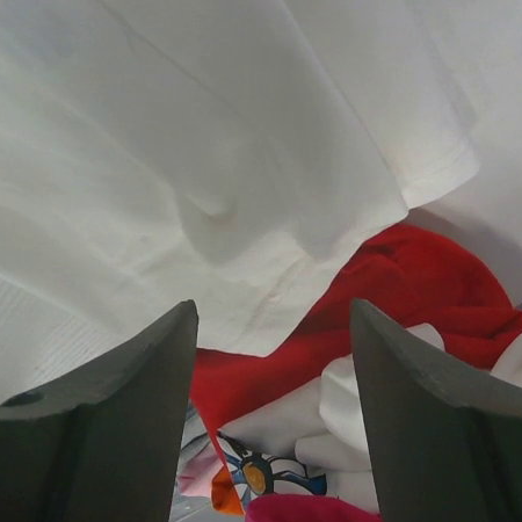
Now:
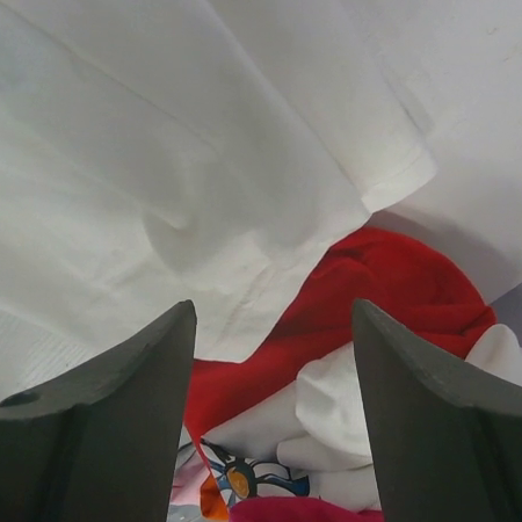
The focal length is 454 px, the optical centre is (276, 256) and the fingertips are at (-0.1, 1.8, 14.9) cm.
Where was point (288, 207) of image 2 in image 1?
[326, 200]
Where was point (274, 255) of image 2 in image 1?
[308, 248]
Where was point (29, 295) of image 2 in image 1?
[55, 278]
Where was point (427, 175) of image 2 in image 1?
[469, 173]
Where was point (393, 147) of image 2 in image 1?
[437, 142]
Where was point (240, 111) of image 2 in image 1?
[286, 96]
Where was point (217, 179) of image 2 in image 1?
[255, 167]
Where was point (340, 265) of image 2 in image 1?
[371, 261]
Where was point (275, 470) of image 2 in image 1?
[292, 467]
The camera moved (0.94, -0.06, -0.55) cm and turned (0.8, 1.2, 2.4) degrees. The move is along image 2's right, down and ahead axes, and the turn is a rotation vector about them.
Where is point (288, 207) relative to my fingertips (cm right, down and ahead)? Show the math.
In image 1: (326, 200)
Lens distortion: small
Corrected for the turn = (326, 200) rotated by (-0.8, -1.2, -2.4) degrees = (314, 205)
Parallax in x = 314 - 288 = 26 px
Pixels from centre = 314 - 276 = 38 px
Depth = (focal length × move right - pixels from centre × move ahead) / parallax = (454 × 0.94 - 38 × (-0.55)) / 26 = (426.76 - (-20.9)) / 26 = 447.66 / 26 = 17.2 cm
Right of the camera = (x - centre x) × depth / focal length = (288 - 276) × 17.2 / 454 = 0.5 cm
Down from the camera = (y - centre y) × depth / focal length = (207 - 256) × 17.2 / 454 = -1.9 cm
From the fingertips = (right, down, depth) - fingertips = (0.5, -1.9, 17.2) - (-0.1, 1.8, 14.9) = (0.6, -3.7, 2.3) cm
Between the fingers? no
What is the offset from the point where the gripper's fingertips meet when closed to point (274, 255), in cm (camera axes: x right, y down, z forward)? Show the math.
In image 1: (308, 248)
Lens distortion: small
Corrected for the turn = (308, 248) rotated by (-0.8, -1.2, -2.4) degrees = (298, 253)
Parallax in x = 298 - 274 = 24 px
Pixels from centre = 298 - 276 = 22 px
Depth = (focal length × move right - pixels from centre × move ahead) / parallax = (454 × 0.94 - 22 × (-0.55)) / 24 = (426.76 - (-12.1)) / 24 = 438.86 / 24 = 18.3 cm
Right of the camera = (x - centre x) × depth / focal length = (274 - 276) × 18.3 / 454 = -0.1 cm
Down from the camera = (y - centre y) × depth / focal length = (255 - 256) × 18.3 / 454 = 0.0 cm
From the fingertips = (right, down, depth) - fingertips = (-0.1, 0.0, 18.3) - (-0.1, 1.8, 14.9) = (0.0, -1.8, 3.4) cm
Between the fingers? no
